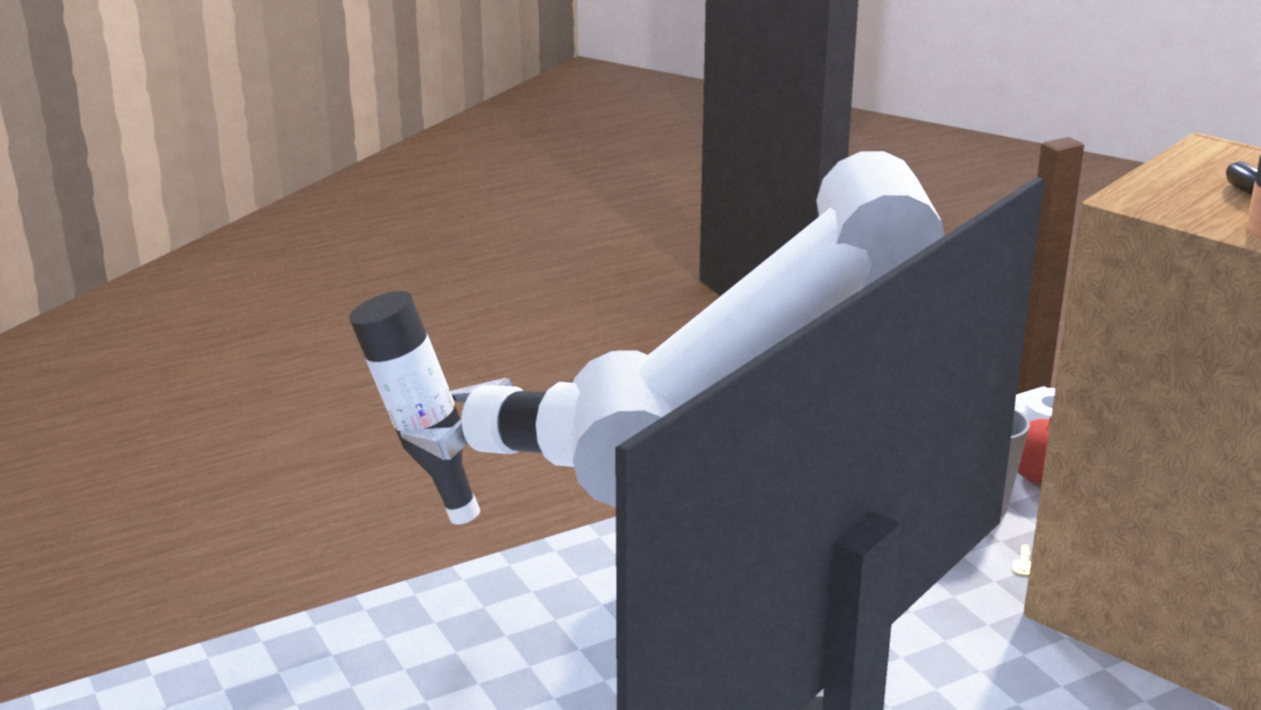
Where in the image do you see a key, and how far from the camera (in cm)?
(1022, 563), 164.5 cm

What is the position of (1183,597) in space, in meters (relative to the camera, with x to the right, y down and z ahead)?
(0.494, 0.217, 1.444)

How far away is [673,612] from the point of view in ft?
3.393

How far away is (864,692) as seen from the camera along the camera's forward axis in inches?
49.48

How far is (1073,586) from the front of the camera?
1.520 m

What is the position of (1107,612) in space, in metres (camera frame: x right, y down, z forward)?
(0.445, 0.240, 1.504)

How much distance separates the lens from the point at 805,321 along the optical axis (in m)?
1.387

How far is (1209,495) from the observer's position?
138.9cm

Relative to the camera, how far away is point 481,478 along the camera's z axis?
10.472 feet

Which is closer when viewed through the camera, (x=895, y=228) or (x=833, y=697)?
(x=833, y=697)

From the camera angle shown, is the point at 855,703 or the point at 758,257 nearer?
the point at 855,703

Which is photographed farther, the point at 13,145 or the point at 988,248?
the point at 13,145

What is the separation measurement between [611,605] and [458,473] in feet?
0.678

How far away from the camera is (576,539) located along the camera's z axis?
168.8 cm

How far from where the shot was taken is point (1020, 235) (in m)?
1.301

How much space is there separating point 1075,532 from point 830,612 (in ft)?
1.250

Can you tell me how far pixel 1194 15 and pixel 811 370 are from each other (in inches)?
149.53

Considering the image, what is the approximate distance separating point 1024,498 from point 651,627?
2.782 ft
